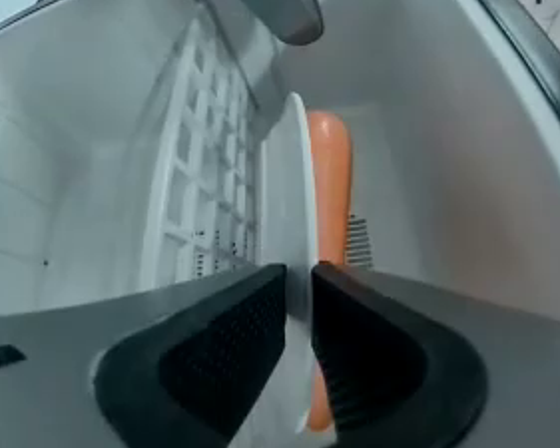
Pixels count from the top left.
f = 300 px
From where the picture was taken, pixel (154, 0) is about 7.2 inches away.
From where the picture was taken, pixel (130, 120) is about 12.9 inches away.
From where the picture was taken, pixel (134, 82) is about 10.6 inches away.
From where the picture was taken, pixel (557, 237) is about 3.3 inches away.
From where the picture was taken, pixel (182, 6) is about 7.4 inches away.
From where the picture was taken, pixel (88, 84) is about 10.6 inches away.
